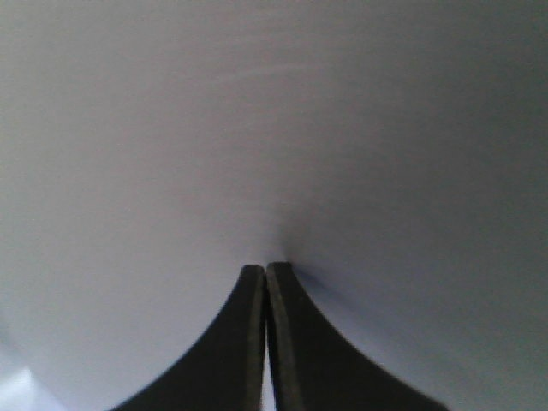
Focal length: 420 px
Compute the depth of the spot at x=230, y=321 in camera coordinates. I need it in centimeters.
Roughly 8.6 centimeters
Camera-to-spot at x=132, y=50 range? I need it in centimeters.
Roughly 12.9 centimeters
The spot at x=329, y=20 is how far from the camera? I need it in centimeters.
Roughly 8.7 centimeters
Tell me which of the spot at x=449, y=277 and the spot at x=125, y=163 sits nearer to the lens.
The spot at x=449, y=277
